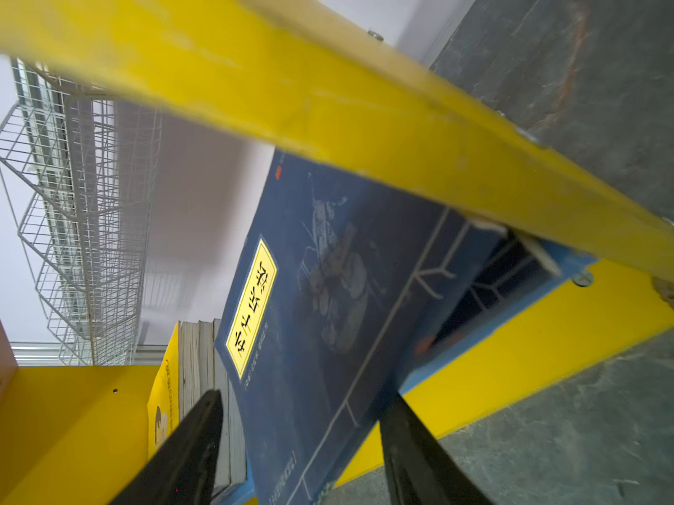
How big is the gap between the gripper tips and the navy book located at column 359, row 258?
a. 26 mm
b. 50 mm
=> b. 50 mm
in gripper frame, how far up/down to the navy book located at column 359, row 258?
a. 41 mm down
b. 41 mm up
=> b. 41 mm up
